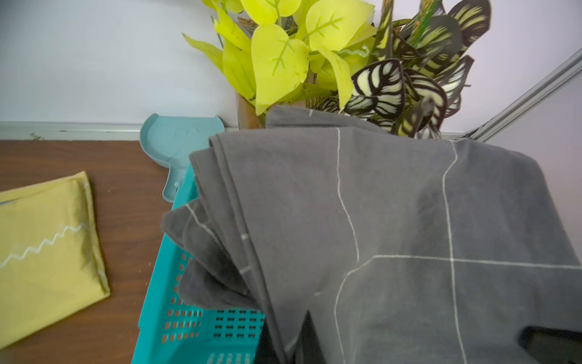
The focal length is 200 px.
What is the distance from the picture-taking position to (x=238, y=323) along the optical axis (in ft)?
0.878

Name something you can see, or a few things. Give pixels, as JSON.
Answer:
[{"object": "basket", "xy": [173, 281]}]

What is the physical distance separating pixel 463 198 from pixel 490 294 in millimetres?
57

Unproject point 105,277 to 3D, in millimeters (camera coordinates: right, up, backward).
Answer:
(-251, -113, -274)

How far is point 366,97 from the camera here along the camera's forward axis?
164 millimetres

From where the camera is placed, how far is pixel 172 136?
383mm

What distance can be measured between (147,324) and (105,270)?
166 millimetres

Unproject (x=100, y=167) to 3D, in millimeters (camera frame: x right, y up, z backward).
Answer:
(-323, 32, -345)

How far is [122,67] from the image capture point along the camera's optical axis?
31.3 cm

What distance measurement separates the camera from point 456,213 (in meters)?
0.135

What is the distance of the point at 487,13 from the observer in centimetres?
15.7

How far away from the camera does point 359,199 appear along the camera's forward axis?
0.397 ft

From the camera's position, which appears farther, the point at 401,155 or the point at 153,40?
the point at 153,40

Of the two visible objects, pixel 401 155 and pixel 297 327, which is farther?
pixel 401 155

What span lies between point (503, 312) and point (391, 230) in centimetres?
8.0

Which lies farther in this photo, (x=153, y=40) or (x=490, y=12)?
(x=153, y=40)

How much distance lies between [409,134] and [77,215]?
1.388 ft

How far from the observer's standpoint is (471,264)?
0.128m
